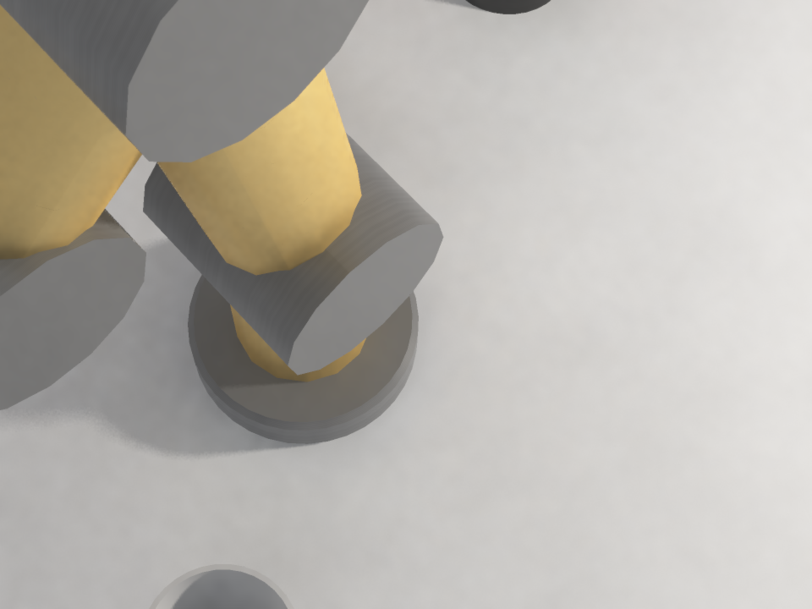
> How far into the scene is the point at (169, 232), counting from the camera (metres)? No need to be exact.
0.75 meters.
> What distance separates the point at (194, 354) from the point at (80, 59) (metres)? No need to be exact.
0.45 meters.
> does the camera sit more than 1 meter from the point at (35, 77)
No.
> By what amount is the point at (194, 354) deeper than the point at (232, 121) (metres)? No need to be exact.
0.39 meters.
> Give the depth of the point at (186, 598) relative to the camera. Use metres. No need to be exact.
0.79 meters.
> What distance separates the point at (186, 598) from the point at (350, 340) (metres)? No need to be exact.
0.17 meters.
> Does the point at (80, 59) sit beyond the 1 meter mark from the camera?
No.
> What's the depth of the point at (350, 340) in this frame (metres)? No need to be exact.
0.78 meters.
